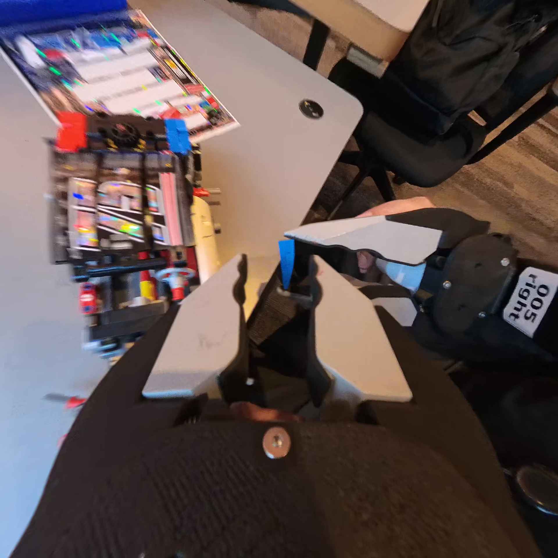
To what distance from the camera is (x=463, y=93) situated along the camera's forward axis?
0.599 m

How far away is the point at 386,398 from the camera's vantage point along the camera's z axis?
6.2 centimetres

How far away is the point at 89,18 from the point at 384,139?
71.5 centimetres

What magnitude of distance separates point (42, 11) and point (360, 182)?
1005mm

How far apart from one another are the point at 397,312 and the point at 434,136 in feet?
2.614

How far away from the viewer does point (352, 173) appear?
4.093 feet

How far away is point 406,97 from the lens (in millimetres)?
646

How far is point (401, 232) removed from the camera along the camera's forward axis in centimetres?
15.1

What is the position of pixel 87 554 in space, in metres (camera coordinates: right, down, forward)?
(-0.030, 0.043, 0.037)

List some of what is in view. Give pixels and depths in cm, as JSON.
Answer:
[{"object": "dark bag", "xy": [471, 51], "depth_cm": 57.0}, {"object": "black chair", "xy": [423, 145], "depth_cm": 72.6}, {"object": "light grey table", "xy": [265, 145], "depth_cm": 27.8}, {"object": "round black grommet", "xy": [311, 108], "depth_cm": 31.6}]

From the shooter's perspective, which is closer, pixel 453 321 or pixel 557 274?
pixel 557 274

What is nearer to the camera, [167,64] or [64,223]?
[64,223]

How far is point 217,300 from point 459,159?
0.958 metres

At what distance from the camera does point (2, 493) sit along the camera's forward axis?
0.465 ft

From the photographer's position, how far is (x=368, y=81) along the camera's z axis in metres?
0.699

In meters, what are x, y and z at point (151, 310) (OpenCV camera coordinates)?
(-0.081, 0.020, 0.148)

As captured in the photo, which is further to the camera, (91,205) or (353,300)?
(91,205)

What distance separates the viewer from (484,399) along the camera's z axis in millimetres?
214
